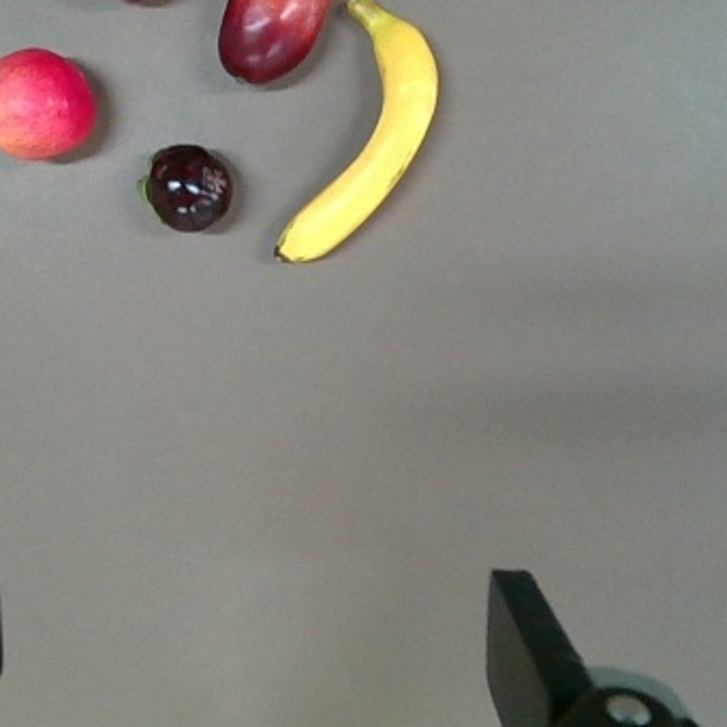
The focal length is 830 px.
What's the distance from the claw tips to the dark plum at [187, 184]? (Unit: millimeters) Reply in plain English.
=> The dark plum at [187, 184] sits 423 millimeters from the gripper's fingertips.
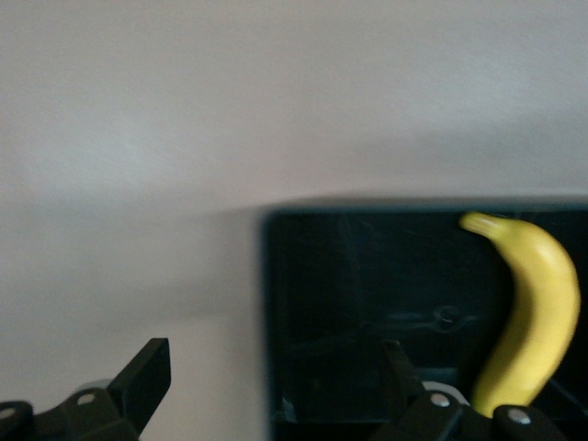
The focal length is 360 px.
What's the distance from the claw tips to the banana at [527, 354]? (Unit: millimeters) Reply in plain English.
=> The banana at [527, 354] sits 242 millimeters from the gripper's fingertips.
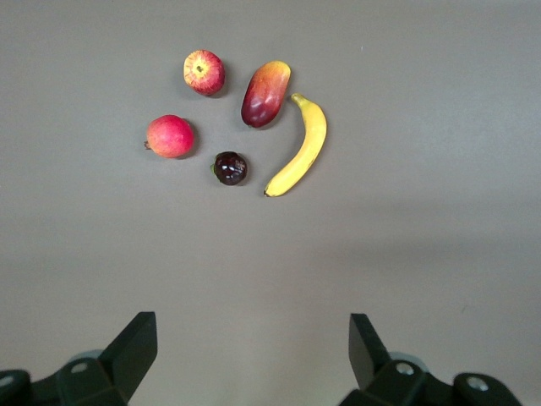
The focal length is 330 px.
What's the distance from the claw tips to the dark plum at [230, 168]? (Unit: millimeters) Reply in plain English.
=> The dark plum at [230, 168] sits 430 millimeters from the gripper's fingertips.
